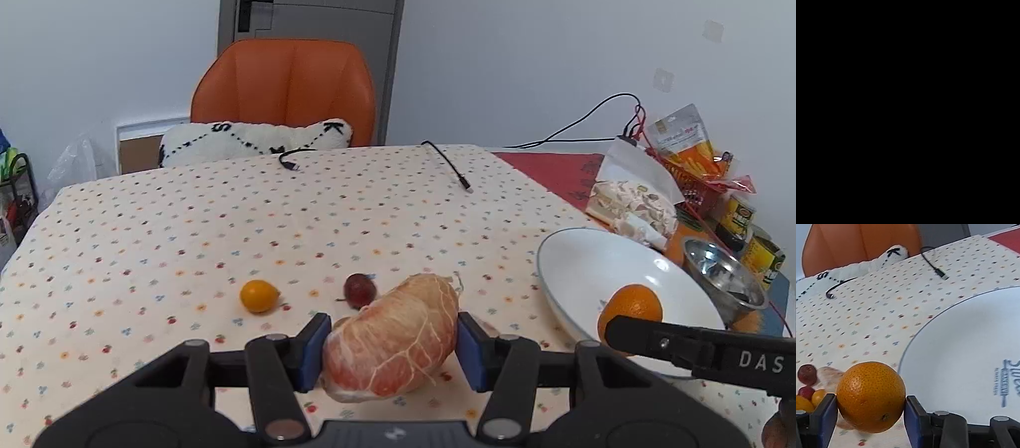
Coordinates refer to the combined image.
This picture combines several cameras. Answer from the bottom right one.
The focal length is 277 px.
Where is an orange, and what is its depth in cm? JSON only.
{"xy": [871, 402], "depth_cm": 12.0}
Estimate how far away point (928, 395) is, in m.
0.217
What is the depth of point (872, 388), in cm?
12.1
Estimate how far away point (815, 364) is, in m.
0.361
